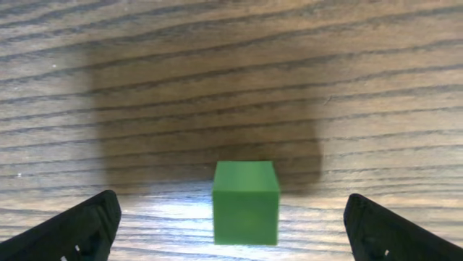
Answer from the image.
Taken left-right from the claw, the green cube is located 0.5cm to the right.
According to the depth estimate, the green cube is 8.9cm from the camera.
